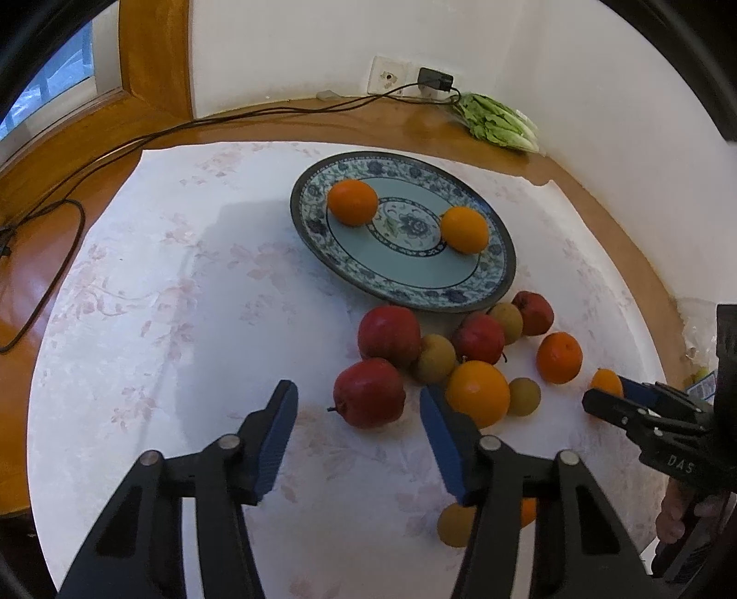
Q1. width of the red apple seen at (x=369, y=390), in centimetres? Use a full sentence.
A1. Width-wise, the red apple seen at (x=369, y=390) comes in at 3.1 cm.

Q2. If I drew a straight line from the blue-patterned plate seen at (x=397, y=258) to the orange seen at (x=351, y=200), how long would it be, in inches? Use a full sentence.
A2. A string stretched from the blue-patterned plate seen at (x=397, y=258) to the orange seen at (x=351, y=200) would measure 1.9 in.

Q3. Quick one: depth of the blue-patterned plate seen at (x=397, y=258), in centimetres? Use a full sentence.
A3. In camera coordinates, the blue-patterned plate seen at (x=397, y=258) has a depth of 18.6 cm.

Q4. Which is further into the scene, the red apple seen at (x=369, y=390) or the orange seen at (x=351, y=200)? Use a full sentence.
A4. Ranking the red apple seen at (x=369, y=390) and the orange seen at (x=351, y=200) by depth, the farther comes out as the orange.

